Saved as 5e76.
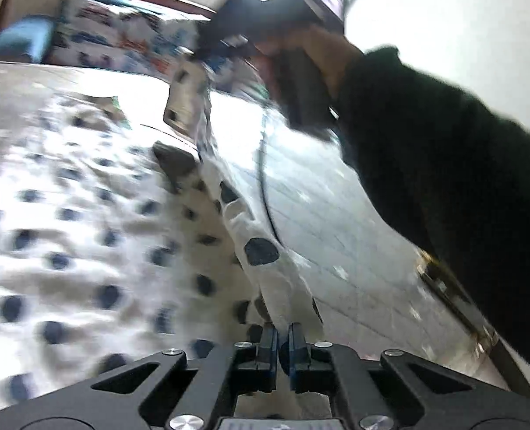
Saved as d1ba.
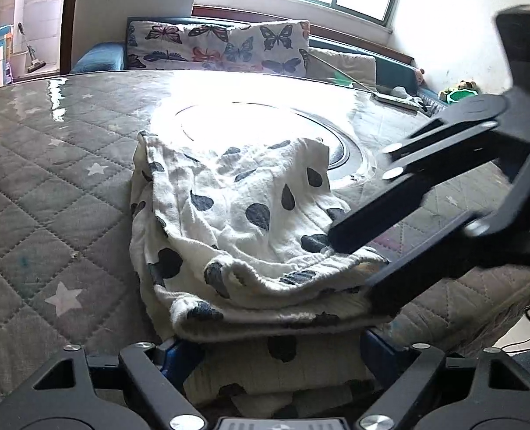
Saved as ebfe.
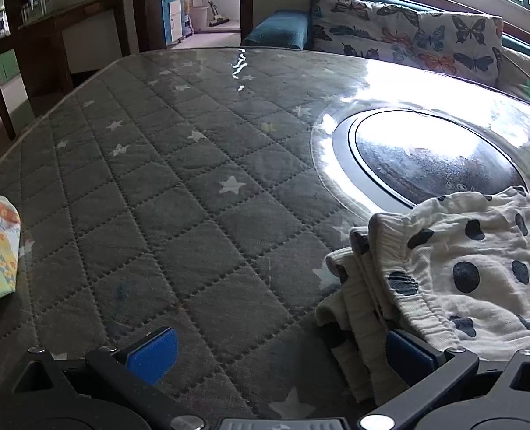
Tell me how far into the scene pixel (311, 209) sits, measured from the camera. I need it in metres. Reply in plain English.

Depth: 0.26 m.

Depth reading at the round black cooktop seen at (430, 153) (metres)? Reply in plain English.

Around 0.34 m.

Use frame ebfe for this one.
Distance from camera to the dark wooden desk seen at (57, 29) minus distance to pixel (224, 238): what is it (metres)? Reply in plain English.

I'd say 1.13 m.

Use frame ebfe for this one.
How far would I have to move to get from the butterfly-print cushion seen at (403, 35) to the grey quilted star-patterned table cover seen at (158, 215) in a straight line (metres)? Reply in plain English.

About 1.81 m apart.

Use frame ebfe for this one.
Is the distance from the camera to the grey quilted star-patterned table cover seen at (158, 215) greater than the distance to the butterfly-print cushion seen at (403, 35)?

no

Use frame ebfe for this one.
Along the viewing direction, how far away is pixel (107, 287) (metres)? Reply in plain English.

Its depth is about 0.21 m.

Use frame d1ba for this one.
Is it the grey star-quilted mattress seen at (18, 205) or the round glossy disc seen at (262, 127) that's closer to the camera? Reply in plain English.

That's the grey star-quilted mattress.

